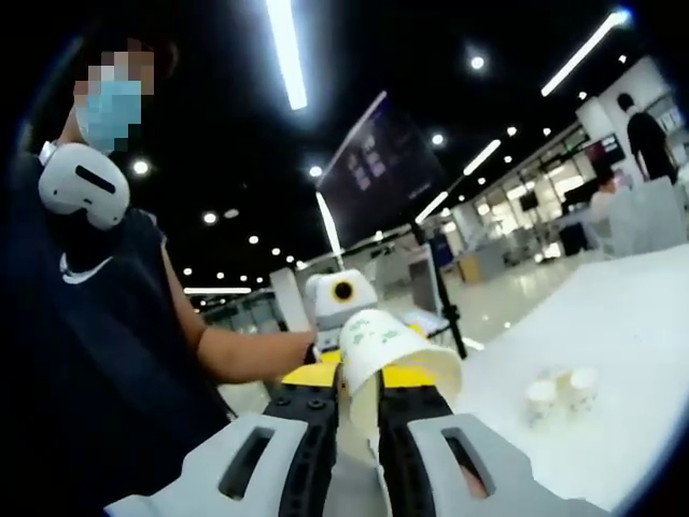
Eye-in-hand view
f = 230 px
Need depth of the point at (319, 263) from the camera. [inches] 296.4
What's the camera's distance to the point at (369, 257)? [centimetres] 705.0
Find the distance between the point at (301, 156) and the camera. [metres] 2.641
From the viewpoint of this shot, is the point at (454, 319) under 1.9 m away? yes
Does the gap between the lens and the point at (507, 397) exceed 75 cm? no
